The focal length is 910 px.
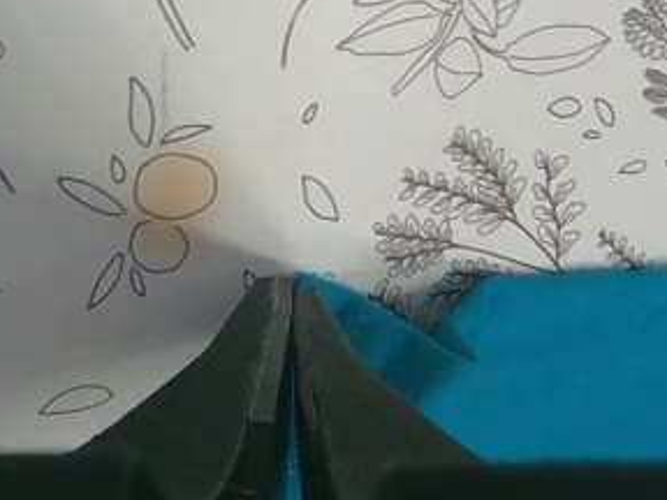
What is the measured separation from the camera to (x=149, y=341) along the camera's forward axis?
0.482ft

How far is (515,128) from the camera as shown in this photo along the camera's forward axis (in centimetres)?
15.7

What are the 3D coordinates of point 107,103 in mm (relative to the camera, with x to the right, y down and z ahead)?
(-33, -21, 129)

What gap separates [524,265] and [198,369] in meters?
0.084

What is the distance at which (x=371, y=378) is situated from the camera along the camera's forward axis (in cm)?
10.2

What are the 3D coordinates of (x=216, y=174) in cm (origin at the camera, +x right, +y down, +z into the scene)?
(-1.8, -1.2, 14.0)

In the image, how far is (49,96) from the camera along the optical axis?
125 mm

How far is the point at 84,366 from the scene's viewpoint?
0.145 meters

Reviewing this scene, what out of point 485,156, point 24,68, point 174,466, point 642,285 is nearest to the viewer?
point 174,466

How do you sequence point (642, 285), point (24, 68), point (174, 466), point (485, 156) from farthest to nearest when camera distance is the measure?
point (642, 285), point (485, 156), point (24, 68), point (174, 466)

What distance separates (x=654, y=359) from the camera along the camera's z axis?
0.618 feet

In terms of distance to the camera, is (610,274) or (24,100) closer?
(24,100)

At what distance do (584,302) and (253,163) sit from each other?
0.073m

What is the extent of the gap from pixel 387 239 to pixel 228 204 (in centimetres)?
3.0

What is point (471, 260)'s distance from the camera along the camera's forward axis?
0.165 m

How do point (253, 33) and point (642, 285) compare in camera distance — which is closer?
point (253, 33)

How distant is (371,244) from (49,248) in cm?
5.3

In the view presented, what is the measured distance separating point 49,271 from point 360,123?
53 mm

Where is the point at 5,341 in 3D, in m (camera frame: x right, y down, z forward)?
(-0.050, 0.014, 0.138)

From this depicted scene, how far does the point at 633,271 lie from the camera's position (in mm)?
179

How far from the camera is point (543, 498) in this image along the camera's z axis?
33mm

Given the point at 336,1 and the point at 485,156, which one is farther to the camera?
the point at 485,156
